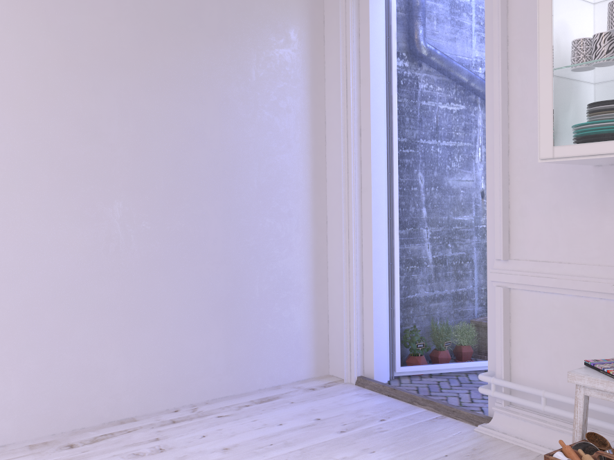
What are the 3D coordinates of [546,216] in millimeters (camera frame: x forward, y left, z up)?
(2681, -1049, 61)

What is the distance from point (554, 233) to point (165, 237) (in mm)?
1946

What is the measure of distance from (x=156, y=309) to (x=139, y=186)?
26.0 inches

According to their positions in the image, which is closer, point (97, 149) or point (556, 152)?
point (556, 152)

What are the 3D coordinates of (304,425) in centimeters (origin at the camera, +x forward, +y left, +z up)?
(307, 1, -97)

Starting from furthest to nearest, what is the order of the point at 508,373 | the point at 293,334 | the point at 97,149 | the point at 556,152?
the point at 293,334 > the point at 97,149 > the point at 508,373 > the point at 556,152

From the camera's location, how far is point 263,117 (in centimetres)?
365

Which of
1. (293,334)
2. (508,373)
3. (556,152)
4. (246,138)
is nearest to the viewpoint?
(556,152)

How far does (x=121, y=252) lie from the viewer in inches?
125

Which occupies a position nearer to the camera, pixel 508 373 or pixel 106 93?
pixel 508 373

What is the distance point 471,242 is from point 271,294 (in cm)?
132

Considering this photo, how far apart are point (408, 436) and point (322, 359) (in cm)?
112

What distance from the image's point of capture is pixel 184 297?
3.37m

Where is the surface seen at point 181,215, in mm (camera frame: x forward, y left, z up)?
(3351, 687, 79)

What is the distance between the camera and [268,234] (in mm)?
3686

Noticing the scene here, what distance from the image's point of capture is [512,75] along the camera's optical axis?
9.16 ft

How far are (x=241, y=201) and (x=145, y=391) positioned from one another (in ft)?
3.81

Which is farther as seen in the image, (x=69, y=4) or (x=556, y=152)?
(x=69, y=4)

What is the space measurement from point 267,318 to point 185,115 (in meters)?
1.28

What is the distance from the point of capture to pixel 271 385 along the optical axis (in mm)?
3721

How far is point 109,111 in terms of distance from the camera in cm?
311

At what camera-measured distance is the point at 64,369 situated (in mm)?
3008

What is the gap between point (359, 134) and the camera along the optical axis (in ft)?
12.2
